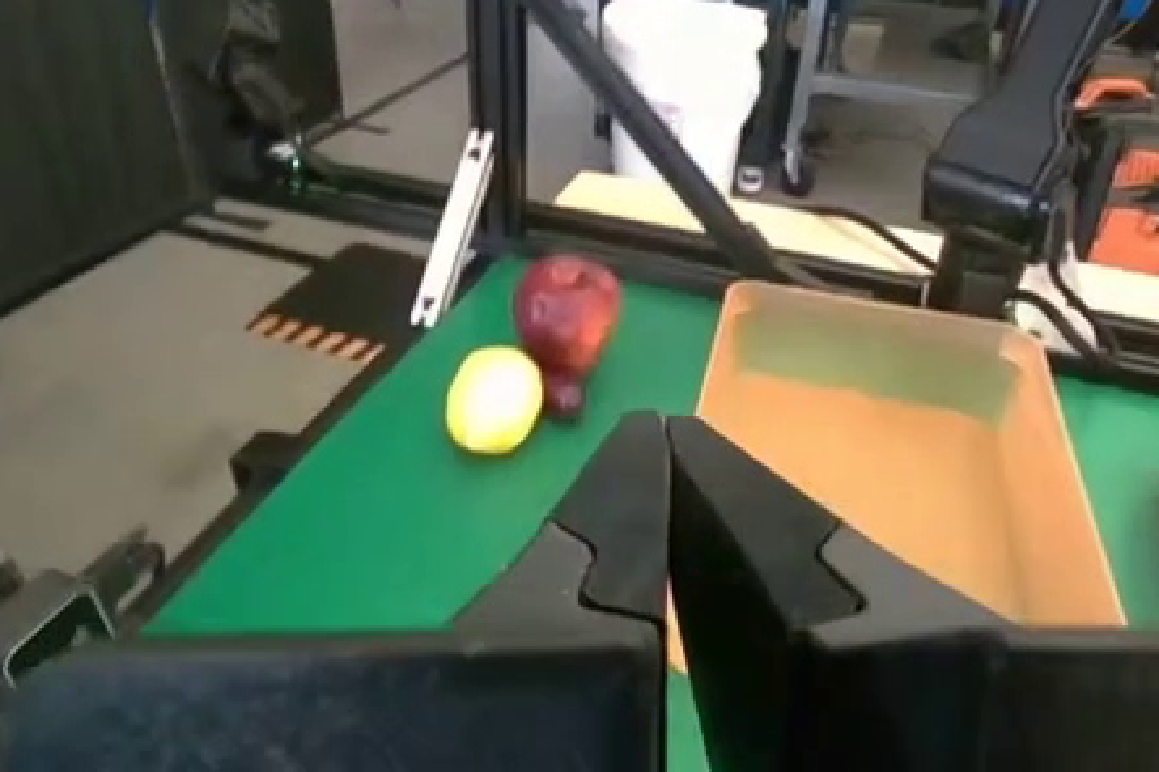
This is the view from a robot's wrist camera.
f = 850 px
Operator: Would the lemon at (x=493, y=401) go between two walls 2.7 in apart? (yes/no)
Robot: yes
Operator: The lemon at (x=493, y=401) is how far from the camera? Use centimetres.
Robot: The camera is 47.5 cm from the lemon at (x=493, y=401).
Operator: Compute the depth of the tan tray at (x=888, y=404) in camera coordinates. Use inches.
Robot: 21.5 in.
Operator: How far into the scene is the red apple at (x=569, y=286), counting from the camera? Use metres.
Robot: It's roughly 0.517 m from the lens.
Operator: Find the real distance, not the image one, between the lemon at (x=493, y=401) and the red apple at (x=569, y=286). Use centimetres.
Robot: Around 8.8 cm, point to point.
